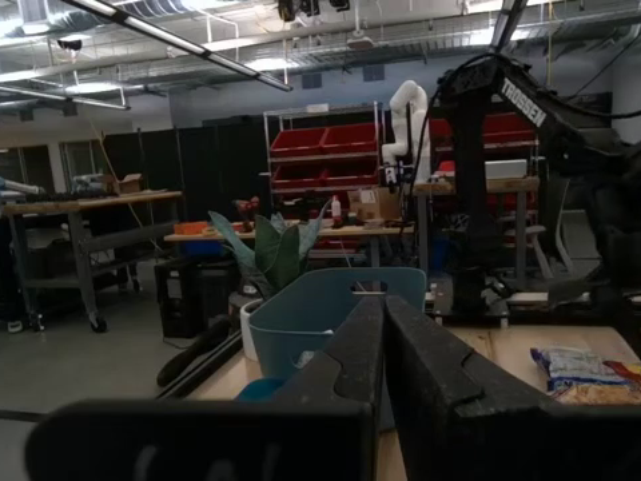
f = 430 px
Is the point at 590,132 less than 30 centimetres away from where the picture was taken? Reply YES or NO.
NO.
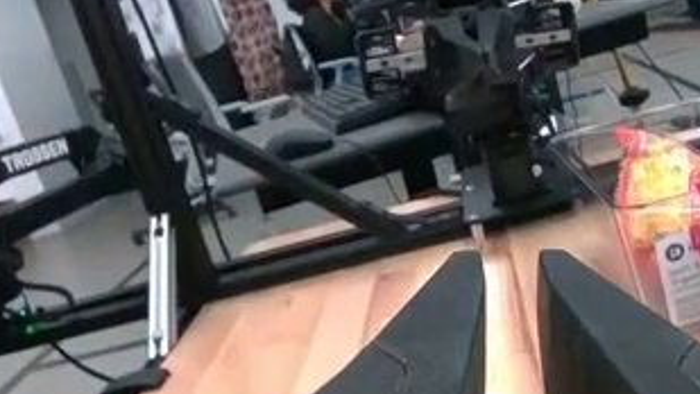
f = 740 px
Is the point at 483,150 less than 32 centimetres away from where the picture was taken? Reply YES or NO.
NO.
